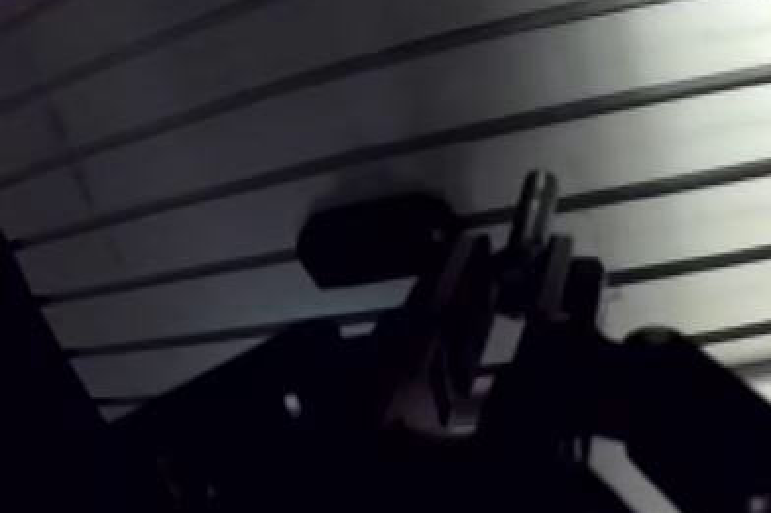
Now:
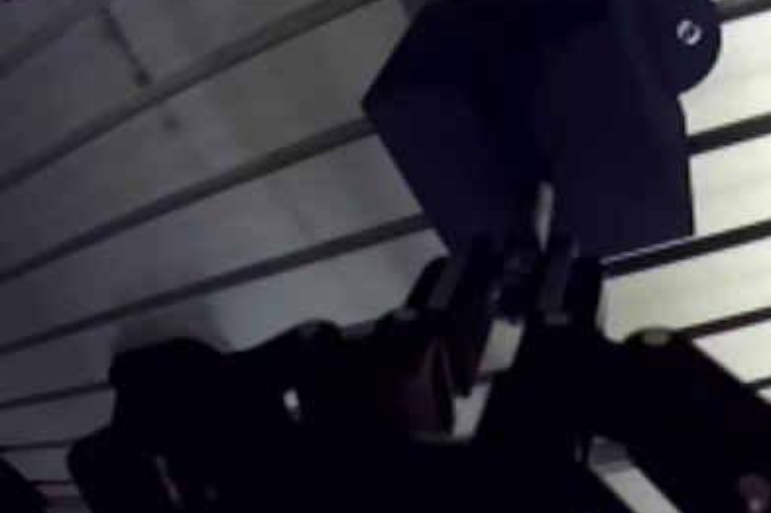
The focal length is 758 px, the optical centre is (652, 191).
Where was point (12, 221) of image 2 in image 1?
[266, 38]
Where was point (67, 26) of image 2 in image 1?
out of view
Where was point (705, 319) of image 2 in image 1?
out of view
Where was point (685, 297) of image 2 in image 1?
out of view
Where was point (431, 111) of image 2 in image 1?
out of view
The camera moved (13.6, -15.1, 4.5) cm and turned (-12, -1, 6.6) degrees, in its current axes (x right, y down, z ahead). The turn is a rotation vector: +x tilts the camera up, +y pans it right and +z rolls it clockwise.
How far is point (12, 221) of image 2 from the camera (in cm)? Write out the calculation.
Match in image 1: (266, 38)
Lens distortion: too large to triangulate
Depth by eye ≈ 30.4 cm
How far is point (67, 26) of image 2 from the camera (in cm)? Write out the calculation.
Match in image 1: out of view, so can't triangulate
Depth by eye ≈ 24.6 cm
